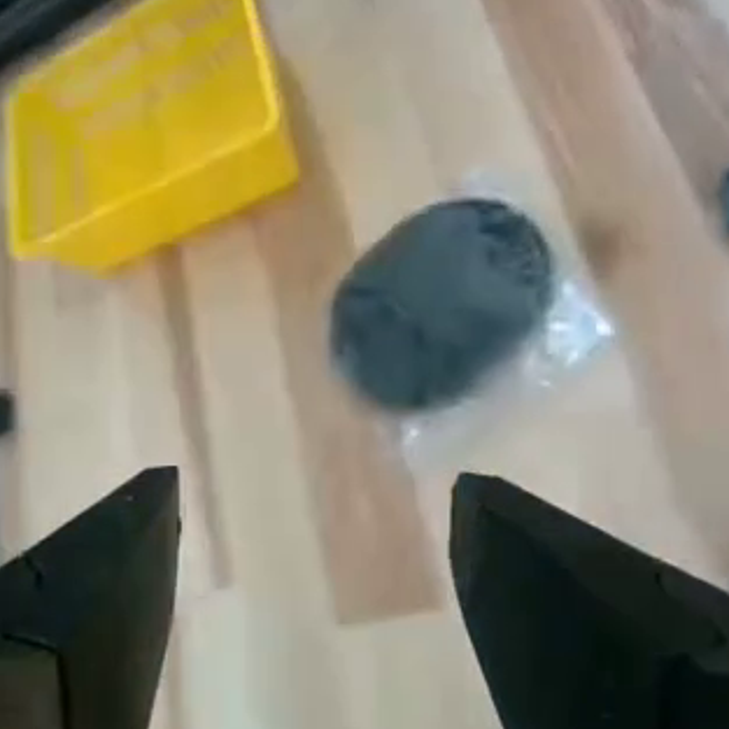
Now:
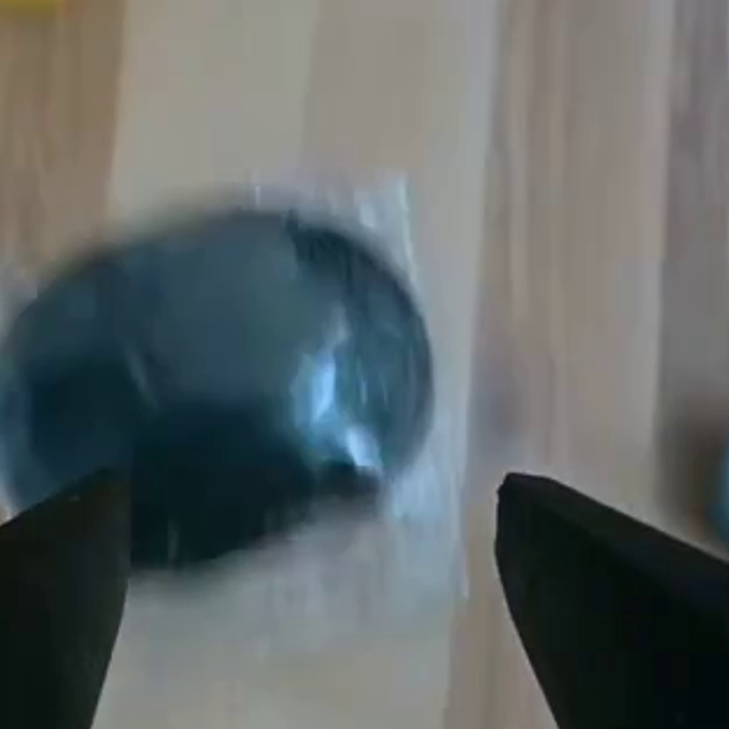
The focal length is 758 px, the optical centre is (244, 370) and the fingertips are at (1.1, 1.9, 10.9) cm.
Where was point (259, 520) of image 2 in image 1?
[470, 367]
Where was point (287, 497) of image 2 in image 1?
[484, 347]
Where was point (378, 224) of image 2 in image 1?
[486, 187]
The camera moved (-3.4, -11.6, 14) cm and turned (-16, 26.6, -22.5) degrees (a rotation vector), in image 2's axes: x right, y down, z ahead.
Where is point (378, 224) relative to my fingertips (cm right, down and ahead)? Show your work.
In image 1: (486, 187)
Lens distortion: small
Corrected for the turn = (486, 187) rotated by (16, -26.6, 22.5) degrees = (234, 7)
Disparity in y = 7 - 224 = -217 px
Pixels from centre = 7 - 370 = -363 px
Depth = (focal length * move down - pixels from centre * move ahead) / disparity = (758 * (-11.6) - (-363) * 14) / (-217) = (-8792.8 - (-5082)) / (-217) = -3710.8 / (-217) = 17.1 cm
Right of the camera = (x - centre x) * depth / focal length = (378 - 244) * 17.1 / 758 = 3.0 cm
Down from the camera = (y - centre y) * depth / focal length = (224 - 370) * 17.1 / 758 = -3.3 cm
From the fingertips = (right, down, depth) - fingertips = (3.0, -3.3, 17.1) - (1.1, 1.9, 10.9) = (1.9, -5.2, 6.2) cm
Would the fingertips close on that exact spot? no
